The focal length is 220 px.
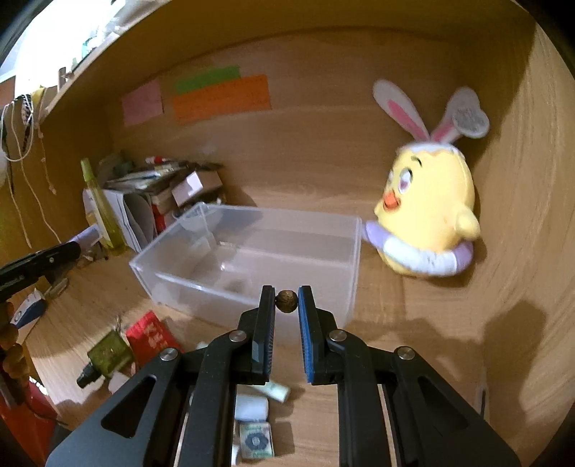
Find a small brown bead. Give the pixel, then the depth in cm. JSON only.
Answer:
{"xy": [286, 301], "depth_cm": 11.9}

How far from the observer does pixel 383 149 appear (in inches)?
12.30

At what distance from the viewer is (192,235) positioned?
335 mm

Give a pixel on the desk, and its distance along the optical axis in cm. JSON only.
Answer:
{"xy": [413, 341], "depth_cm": 19.5}

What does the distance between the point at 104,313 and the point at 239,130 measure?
0.392 metres

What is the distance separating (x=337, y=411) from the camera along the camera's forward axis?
150mm

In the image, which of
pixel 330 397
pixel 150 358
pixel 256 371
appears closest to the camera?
pixel 256 371

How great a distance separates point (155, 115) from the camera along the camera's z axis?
0.373 m

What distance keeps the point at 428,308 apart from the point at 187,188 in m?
0.425

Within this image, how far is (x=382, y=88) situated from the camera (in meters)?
0.242

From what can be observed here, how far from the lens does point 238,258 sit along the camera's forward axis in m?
0.345

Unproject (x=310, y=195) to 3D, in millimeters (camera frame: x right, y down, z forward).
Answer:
(49, -77, 398)

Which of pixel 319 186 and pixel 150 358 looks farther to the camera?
pixel 319 186

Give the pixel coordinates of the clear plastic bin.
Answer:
(252, 259)

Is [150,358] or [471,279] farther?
[471,279]

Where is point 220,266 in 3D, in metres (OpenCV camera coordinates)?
(-0.097, 0.043, 0.335)

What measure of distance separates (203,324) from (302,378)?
0.134 meters

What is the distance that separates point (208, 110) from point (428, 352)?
0.499m

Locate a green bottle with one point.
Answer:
(106,354)

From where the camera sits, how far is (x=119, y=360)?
17.0 centimetres

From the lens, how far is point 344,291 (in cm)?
27.2
